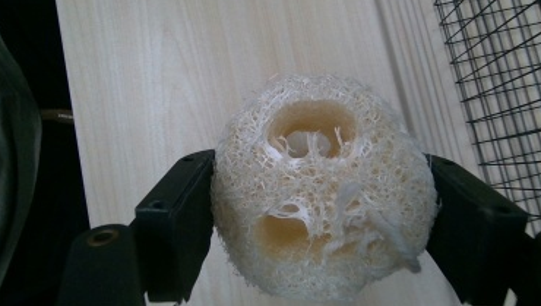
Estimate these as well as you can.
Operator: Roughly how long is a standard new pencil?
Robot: About 19 centimetres.
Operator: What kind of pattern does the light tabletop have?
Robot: It has a faint streaky wood grain.
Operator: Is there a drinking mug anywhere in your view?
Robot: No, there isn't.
Operator: Based on this photo, what's the distance between point 405,293 and the pale loofah sponge seen at 323,192? Answer in a sentence.
Robot: It's about 6.2 in.
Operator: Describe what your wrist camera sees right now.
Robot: A pale, fibrous loofah sponge is between the black jaws of your gripper, with its hollow end facing the camera. Behind it is a light, wood-grained surface. Black wire mesh is at the upper right, and there is a dark area along the left edge.
